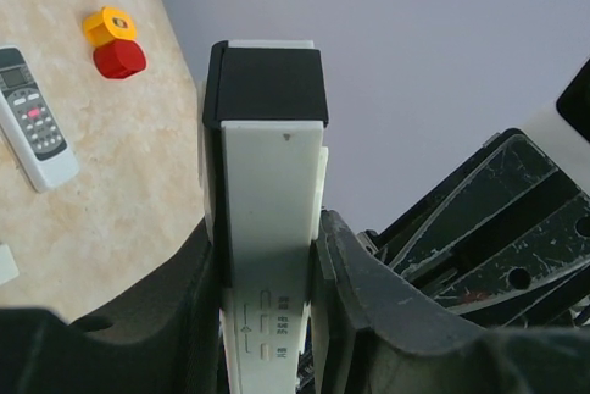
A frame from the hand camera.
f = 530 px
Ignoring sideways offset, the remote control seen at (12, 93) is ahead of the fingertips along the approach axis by 25.3 cm.
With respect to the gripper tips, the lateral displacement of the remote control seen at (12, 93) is 22.8 cm to the left.
